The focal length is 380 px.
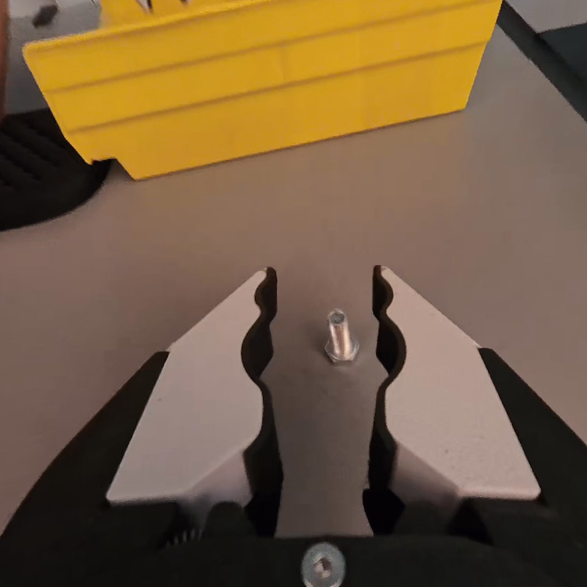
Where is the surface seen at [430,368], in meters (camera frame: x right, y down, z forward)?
(0.032, 0.017, 0.084)

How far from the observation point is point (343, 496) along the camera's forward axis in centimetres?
16.6

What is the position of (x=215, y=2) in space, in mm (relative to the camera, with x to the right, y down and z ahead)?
(-70, -276, 377)

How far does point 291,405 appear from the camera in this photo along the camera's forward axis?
19.3cm

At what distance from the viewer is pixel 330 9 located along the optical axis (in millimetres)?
217

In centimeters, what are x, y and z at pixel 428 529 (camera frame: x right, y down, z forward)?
(2.1, 3.6, 5.4)

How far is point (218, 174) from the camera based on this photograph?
0.299 metres

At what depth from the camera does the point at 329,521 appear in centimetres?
16.2

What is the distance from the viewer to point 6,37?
0.322m

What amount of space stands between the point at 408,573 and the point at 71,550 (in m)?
0.049

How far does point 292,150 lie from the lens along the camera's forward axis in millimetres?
300

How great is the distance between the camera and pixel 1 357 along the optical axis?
0.796 feet

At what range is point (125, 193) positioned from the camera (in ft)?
1.003
